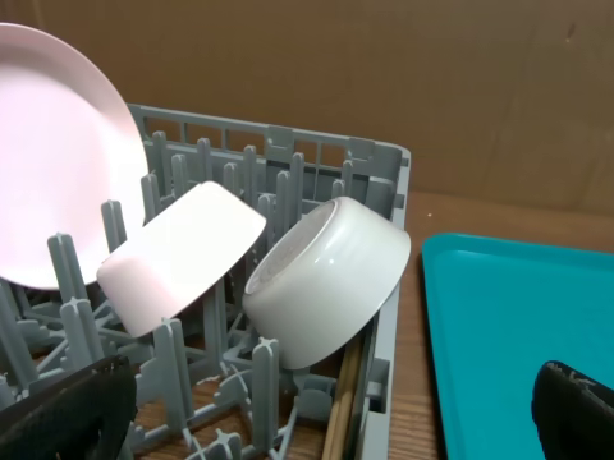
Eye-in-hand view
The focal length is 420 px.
From the wrist camera view, how far is the pink plate at pixel (35,148) from the fingertips?
a. 31.9 centimetres
b. 17.4 centimetres
-> a
